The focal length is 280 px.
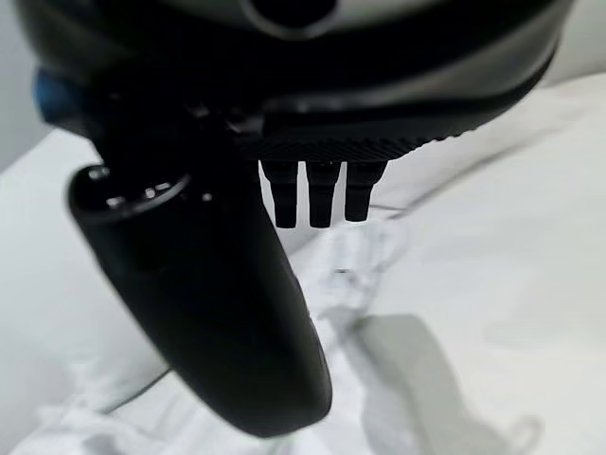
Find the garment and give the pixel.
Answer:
[347,282]

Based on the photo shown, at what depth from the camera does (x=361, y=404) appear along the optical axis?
0.293 meters

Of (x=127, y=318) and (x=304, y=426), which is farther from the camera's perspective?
(x=127, y=318)

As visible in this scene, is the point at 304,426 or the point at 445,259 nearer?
the point at 304,426

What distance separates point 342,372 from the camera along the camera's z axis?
0.320m

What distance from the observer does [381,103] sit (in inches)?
2.37

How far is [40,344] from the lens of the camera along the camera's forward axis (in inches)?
17.33

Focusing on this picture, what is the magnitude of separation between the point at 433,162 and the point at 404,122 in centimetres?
48.4

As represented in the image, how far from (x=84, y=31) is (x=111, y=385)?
551 millimetres

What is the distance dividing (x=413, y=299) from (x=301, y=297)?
1.076 feet

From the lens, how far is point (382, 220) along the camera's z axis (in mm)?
514

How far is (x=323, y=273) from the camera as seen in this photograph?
1.540 ft

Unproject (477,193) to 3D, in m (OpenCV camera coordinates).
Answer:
(0.281, -0.071, 0.460)

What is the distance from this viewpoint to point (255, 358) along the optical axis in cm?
6.9

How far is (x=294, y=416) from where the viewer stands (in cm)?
8.5

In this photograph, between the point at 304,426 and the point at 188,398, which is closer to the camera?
the point at 304,426

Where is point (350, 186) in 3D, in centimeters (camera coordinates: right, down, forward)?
(2.7, -2.8, 15.6)

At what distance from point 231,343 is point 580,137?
0.601 metres
